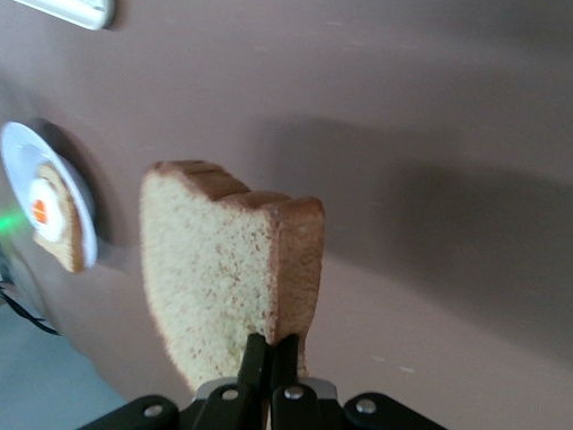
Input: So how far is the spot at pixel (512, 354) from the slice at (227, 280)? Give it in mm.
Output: That's roughly 221 mm.
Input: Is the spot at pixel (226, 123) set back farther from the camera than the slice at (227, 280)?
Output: yes
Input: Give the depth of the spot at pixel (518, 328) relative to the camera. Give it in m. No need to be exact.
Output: 0.28 m, roughly.
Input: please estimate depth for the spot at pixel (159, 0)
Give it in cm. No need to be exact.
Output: Close to 35 cm.
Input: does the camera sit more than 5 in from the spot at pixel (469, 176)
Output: yes
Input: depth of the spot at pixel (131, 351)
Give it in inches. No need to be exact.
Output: 30 in or so.
